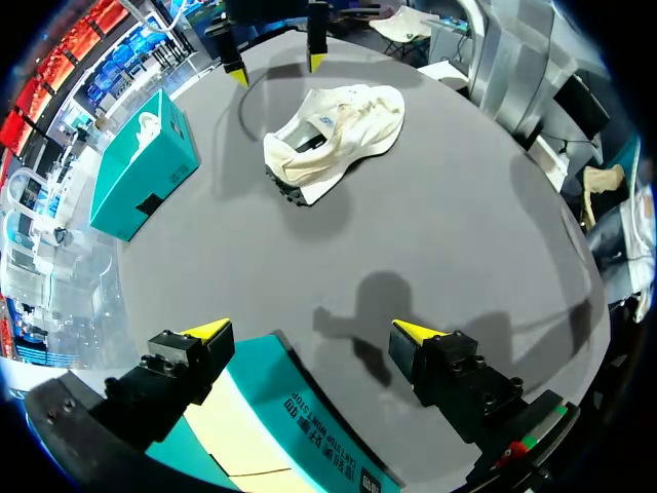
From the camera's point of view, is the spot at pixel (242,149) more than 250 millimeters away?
Yes
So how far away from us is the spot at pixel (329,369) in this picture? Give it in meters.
Approximately 0.261 meters
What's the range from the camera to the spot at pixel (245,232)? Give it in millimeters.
Approximately 343 millimeters
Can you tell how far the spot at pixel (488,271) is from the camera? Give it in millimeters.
Approximately 253 millimeters
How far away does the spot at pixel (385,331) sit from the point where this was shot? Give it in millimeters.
Approximately 263 millimeters
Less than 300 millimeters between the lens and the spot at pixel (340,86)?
No
